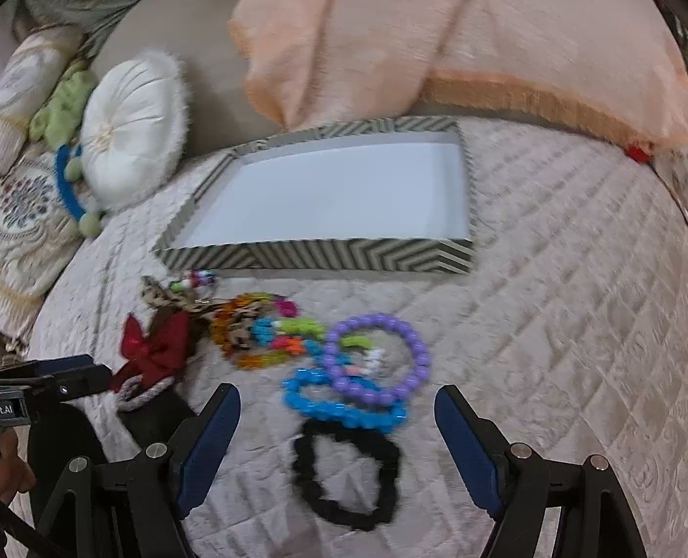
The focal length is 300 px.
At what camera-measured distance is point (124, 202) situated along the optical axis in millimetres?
524

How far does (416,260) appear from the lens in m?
0.213

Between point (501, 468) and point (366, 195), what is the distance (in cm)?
27.8

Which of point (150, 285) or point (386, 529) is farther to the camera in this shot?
point (150, 285)

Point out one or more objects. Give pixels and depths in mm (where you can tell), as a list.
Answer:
- purple bracelet (378,359)
- black scrunchie (349,471): 142 mm
- empty striped box (310,257): 239 mm
- peach fringed cloth (476,47)
- round white pillow (134,130): 438 mm
- red bow (154,349): 201 mm

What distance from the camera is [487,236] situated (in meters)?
0.233

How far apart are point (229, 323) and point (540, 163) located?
37.3cm

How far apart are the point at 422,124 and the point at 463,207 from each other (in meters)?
0.150

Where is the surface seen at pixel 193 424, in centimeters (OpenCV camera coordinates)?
(-4.5, 4.3, 7.4)

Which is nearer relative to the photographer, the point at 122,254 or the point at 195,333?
the point at 195,333

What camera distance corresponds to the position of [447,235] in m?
0.242

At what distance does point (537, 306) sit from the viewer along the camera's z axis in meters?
0.182

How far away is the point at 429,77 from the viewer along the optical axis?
355 mm

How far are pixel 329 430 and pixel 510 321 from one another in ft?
0.450

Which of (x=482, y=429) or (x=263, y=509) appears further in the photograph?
(x=263, y=509)

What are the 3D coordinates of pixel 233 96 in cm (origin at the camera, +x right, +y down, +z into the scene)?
(-22.2, -39.0, 51.6)

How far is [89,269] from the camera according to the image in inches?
16.79

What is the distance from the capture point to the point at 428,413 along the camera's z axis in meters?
0.156
